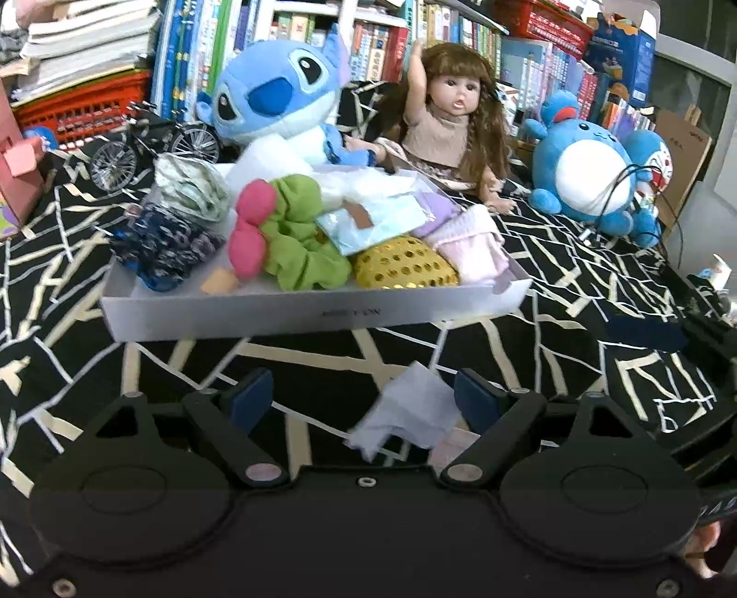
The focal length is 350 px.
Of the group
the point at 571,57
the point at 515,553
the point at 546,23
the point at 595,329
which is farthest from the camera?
the point at 571,57

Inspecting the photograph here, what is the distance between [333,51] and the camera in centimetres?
35.3

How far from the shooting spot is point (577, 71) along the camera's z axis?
54.3 centimetres

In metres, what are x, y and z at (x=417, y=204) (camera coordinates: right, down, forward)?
(0.040, -0.067, 0.262)

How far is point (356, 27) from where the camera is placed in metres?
0.404

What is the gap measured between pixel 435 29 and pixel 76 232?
60.8 centimetres

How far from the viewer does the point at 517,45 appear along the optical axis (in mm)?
520

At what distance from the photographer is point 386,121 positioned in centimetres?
47.0

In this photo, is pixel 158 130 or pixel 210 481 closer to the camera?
pixel 210 481

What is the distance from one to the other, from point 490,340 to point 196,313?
19.8 cm

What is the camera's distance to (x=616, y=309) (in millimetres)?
317

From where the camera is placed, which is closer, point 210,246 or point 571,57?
point 210,246

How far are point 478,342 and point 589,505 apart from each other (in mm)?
198

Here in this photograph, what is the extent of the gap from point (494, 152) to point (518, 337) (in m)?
0.310

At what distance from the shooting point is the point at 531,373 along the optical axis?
0.718 ft

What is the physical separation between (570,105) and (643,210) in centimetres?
27.6

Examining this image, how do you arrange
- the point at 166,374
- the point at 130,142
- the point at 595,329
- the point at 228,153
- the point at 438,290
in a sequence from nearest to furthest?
the point at 166,374 → the point at 438,290 → the point at 595,329 → the point at 130,142 → the point at 228,153

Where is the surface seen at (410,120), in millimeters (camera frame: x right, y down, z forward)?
(62, -240, 440)

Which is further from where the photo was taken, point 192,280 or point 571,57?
point 571,57

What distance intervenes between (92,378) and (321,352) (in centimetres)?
14.3

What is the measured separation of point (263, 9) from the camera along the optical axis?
1.051ft

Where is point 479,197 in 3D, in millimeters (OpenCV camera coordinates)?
(170, -140, 483)

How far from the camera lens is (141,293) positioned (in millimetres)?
196
